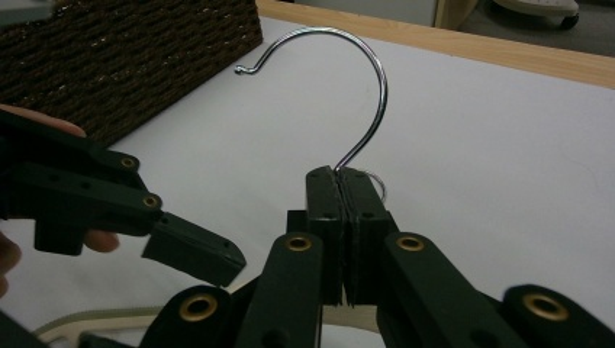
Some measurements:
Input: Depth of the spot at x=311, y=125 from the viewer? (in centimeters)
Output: 29.6 centimeters.
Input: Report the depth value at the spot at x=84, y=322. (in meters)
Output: 0.195 meters.
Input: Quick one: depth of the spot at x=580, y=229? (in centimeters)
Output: 19.5 centimeters.
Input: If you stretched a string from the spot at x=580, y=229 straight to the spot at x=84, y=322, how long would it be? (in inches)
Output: 12.4 inches.
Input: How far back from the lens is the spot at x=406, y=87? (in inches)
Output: 12.4 inches.
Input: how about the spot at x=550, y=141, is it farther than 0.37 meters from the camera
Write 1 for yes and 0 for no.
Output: 0
